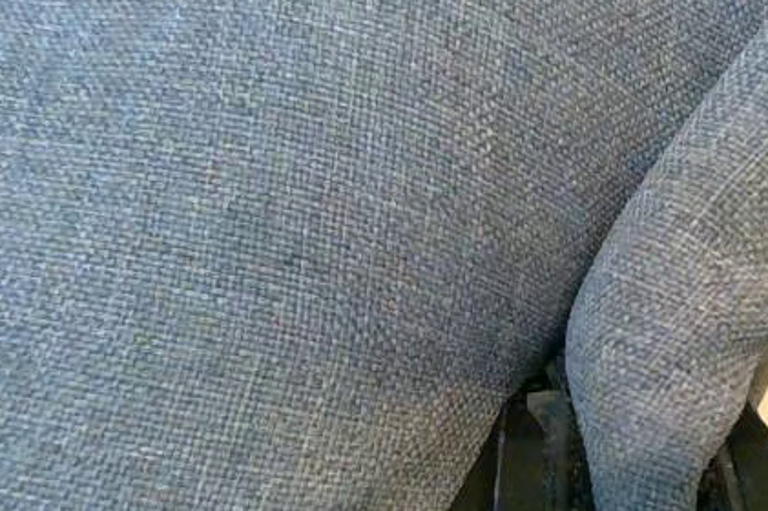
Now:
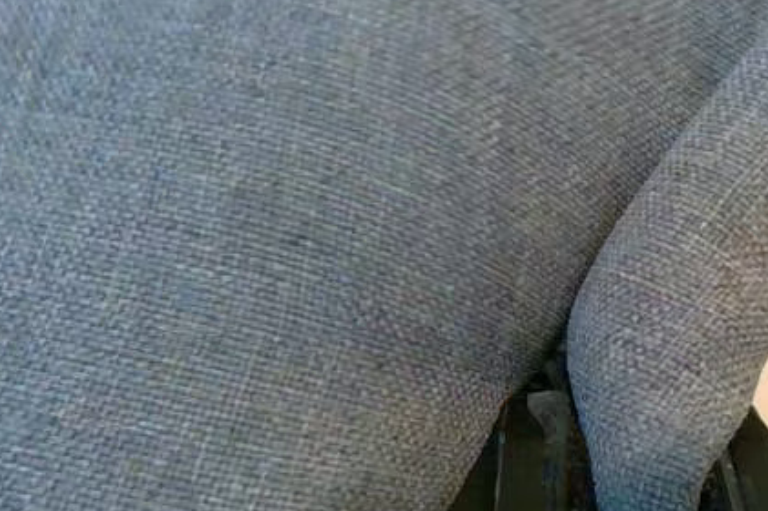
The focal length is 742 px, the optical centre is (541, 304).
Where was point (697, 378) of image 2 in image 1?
moved
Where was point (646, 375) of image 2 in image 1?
moved
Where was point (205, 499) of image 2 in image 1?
moved
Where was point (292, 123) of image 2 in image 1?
moved
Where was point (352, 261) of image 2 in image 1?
moved
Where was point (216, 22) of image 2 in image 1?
moved
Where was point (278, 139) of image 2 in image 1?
moved
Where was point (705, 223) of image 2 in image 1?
moved
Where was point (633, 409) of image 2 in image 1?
moved
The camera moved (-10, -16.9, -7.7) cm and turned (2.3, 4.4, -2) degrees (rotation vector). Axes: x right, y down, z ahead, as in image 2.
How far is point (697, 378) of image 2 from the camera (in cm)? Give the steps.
Match in image 1: it moved, so can't triangulate
Estimated depth ≈ 7.4 cm
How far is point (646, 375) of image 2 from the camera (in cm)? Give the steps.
Match in image 1: it moved, so can't triangulate
Estimated depth ≈ 7.5 cm
